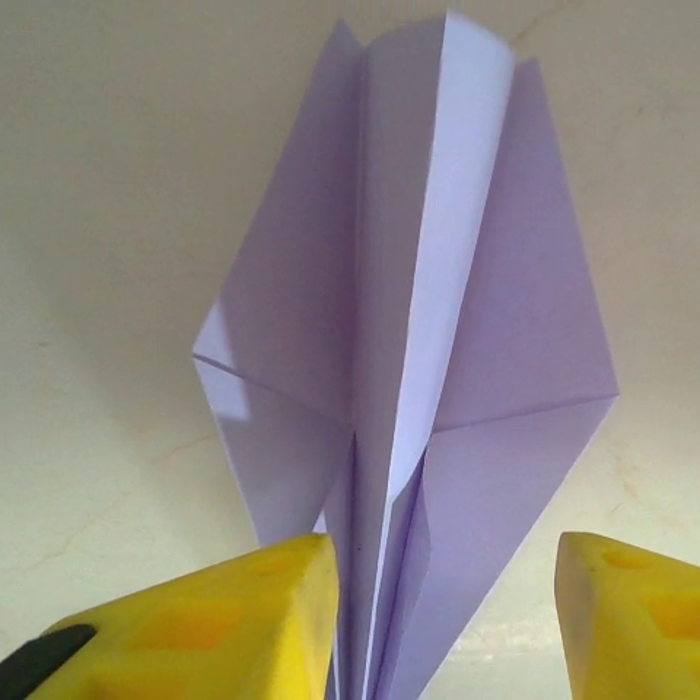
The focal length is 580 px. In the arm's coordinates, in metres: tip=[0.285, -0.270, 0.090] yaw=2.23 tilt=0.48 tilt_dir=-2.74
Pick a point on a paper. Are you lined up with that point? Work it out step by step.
Paper: pixel (369, 411)
Spot straight below the gripper: (413, 475)
Error right in the image: about -0.012 m
Error up in the image: about 0.021 m
Image right, in the arm's axes = (cos(yaw), sin(yaw)) = (cos(2.23), sin(2.23)) = (-0.612, 0.790)
Image up, in the arm's axes = (-sin(yaw), cos(yaw)) = (-0.790, -0.612)
Move = error right * image right + error up * image up = -0.012 * (-0.612, 0.790) + 0.021 * (-0.790, -0.612) = (-0.009, -0.022) m
Goal = tip + move = (0.285, -0.270) + (-0.009, -0.022) = (0.276, -0.292) m
Length of the move = sqrt((-0.009)^2 + (-0.022)^2) = 0.024 m
Lined up (within 0.02 m)? 0.024 >= 0.02, so no
